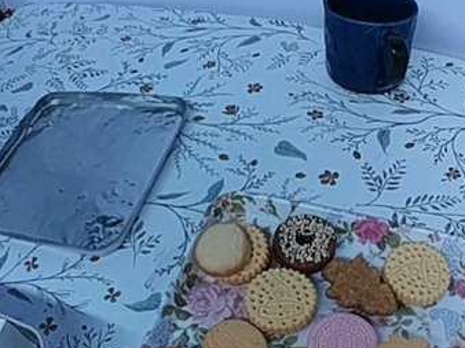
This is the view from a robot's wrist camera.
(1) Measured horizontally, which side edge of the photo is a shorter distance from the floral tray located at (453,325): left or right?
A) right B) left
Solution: A) right
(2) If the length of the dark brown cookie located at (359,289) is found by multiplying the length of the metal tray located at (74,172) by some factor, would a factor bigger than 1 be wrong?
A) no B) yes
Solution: B) yes
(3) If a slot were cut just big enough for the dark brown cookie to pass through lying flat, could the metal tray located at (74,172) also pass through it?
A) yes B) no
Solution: B) no
